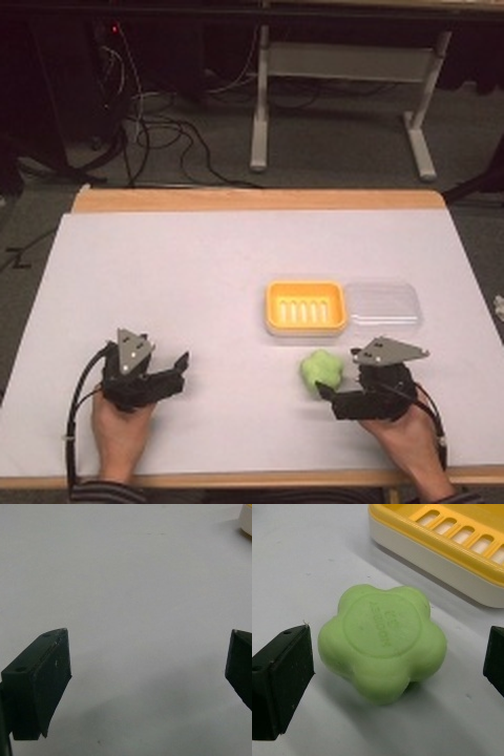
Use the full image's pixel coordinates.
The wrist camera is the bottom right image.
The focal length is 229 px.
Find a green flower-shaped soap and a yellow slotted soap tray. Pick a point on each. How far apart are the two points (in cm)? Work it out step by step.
Green flower-shaped soap: pixel (382, 642), depth ≈ 10.5 cm
Yellow slotted soap tray: pixel (477, 540), depth ≈ 18.3 cm
Offset across the image ≈ 11.0 cm
Depth offset = 18.3 - 10.5 = 7.8 cm
Straight-line distance = sqrt(offset across the image^2 + depth offset^2) = sqrt(11.0^2 + 7.8^2) = 13.5 cm
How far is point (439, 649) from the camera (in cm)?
10.7
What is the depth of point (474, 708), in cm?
12.3
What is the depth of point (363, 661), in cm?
10.2
